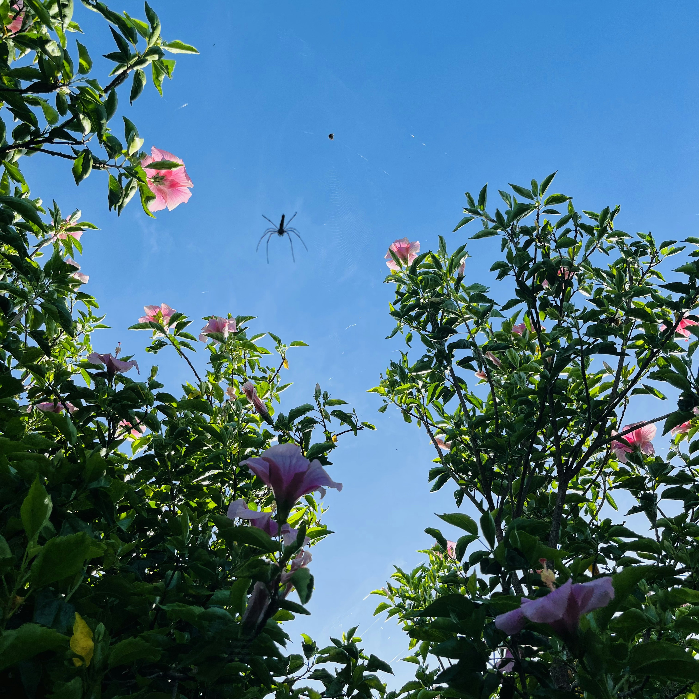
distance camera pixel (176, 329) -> 140.2 cm, roughly.
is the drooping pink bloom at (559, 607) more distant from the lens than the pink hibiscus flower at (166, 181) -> No.
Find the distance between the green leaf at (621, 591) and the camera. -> That's 63.3 cm.
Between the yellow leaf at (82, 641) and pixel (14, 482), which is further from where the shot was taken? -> That would be pixel (14, 482).
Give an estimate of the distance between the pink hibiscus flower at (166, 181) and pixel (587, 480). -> ~99.2 cm
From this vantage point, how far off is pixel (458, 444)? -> Looks like 139.5 cm.
